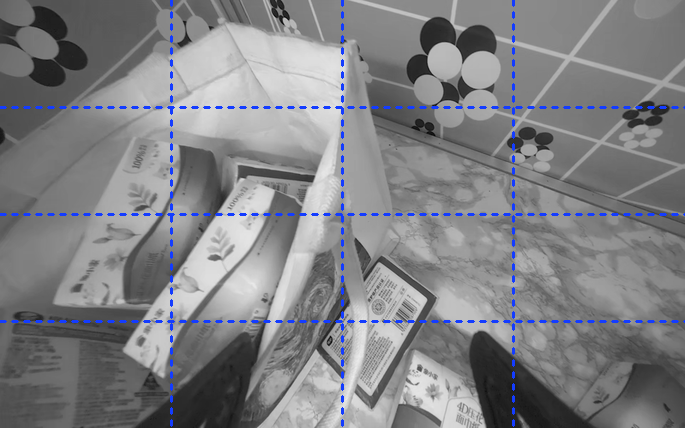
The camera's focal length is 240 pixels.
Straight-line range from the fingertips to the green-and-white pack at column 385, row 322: 21.7 centimeters.
